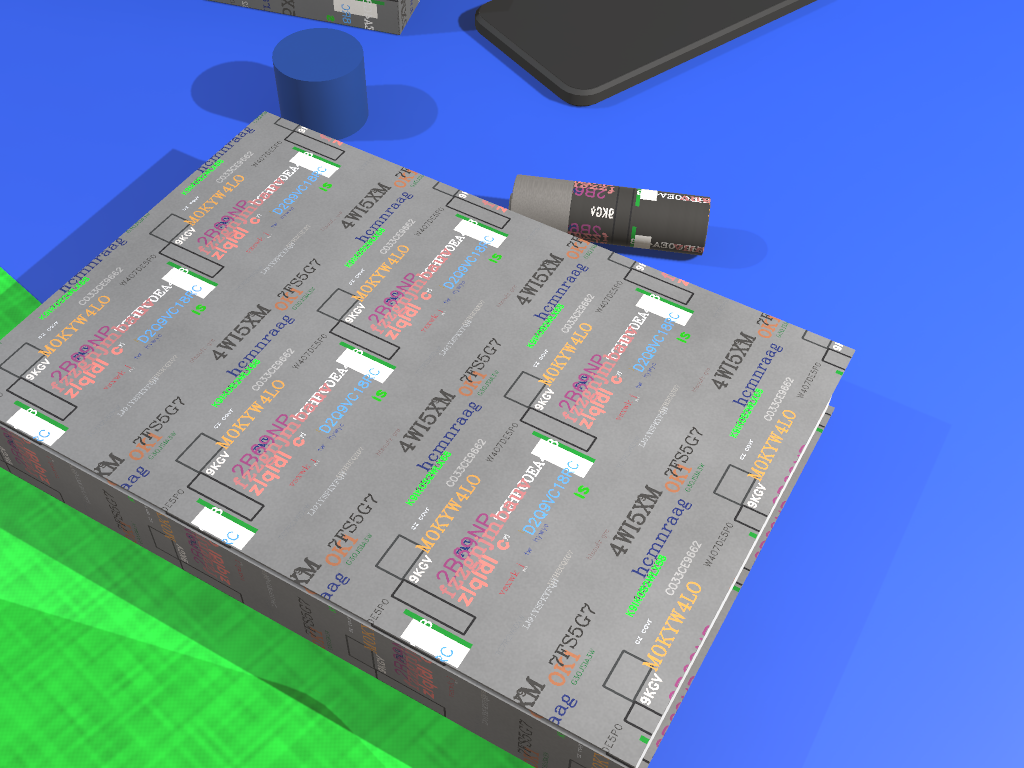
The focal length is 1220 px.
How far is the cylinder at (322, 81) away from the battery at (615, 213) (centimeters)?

12.3 centimetres

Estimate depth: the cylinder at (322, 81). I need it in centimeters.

45.8 centimetres

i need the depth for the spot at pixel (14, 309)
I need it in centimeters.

41.7 centimetres

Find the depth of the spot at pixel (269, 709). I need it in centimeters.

32.6 centimetres

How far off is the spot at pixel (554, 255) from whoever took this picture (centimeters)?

39.7 centimetres

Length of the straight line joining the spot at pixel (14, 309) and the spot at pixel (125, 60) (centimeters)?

14.5 centimetres

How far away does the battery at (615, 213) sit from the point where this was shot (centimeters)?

43.0 centimetres

